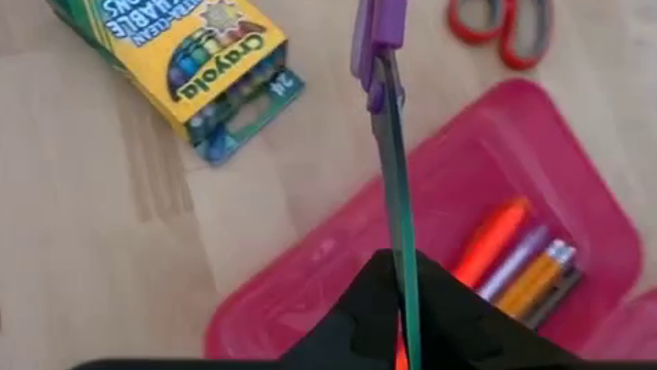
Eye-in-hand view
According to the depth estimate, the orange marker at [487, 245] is 9.6 in from the camera.
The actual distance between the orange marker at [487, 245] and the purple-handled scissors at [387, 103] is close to 7.1 in.
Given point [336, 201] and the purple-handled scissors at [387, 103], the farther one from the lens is point [336, 201].
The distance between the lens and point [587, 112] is 12.0 in.
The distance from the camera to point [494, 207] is 10.4 in.
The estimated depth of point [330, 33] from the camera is 10.8 in.
